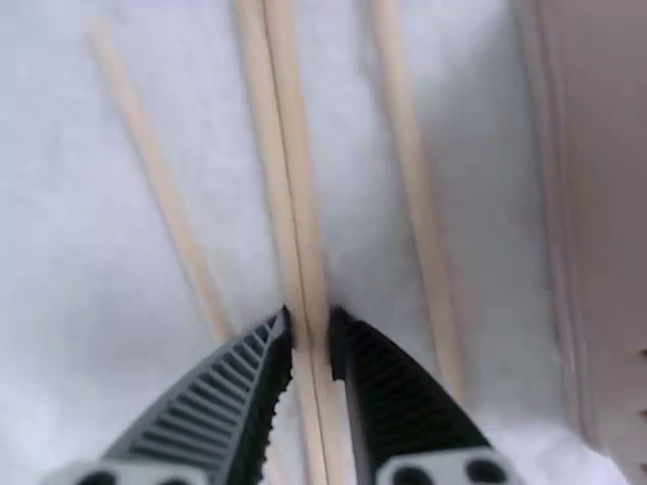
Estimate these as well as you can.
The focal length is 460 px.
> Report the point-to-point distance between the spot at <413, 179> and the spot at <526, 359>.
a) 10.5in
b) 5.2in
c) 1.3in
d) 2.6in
d
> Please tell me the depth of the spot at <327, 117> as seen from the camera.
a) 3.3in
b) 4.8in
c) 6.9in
b
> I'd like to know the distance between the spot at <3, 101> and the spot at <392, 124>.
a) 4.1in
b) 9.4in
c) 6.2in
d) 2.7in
a
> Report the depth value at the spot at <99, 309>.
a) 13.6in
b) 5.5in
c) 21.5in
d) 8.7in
b
